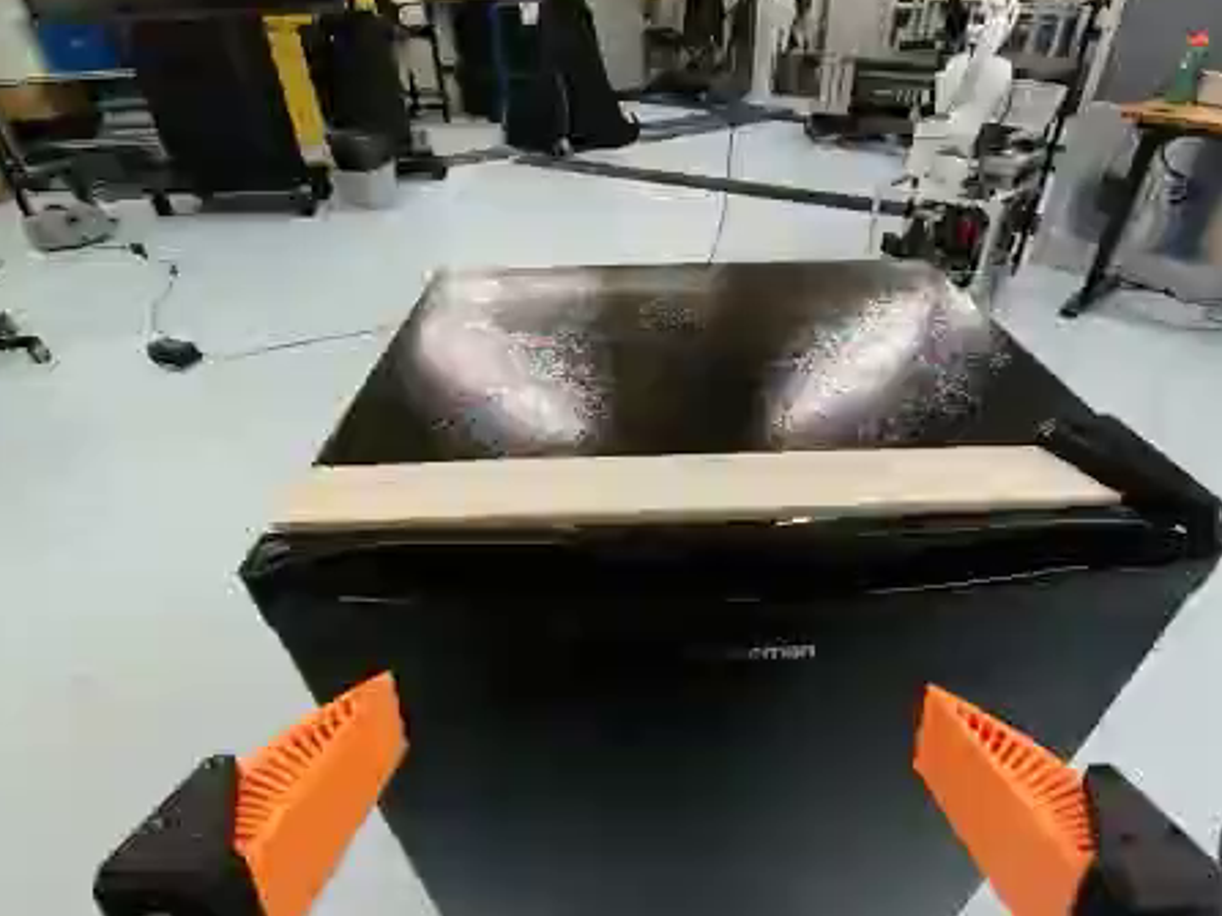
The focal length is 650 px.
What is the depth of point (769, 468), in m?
0.366
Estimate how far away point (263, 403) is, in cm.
204.0
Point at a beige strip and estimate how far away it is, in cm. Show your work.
Position in the image: (963, 479)
Edges: (287, 499), (1085, 478)
Span in pixels = sqrt((1085 - 287)**2 + (499 - 478)**2) = 798 px
Real span ~ 43.3 cm
Distance from the camera = focal length * real span / span in pixels = 650 * 43.3 / 798 = 35.3 cm
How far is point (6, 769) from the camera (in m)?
1.070
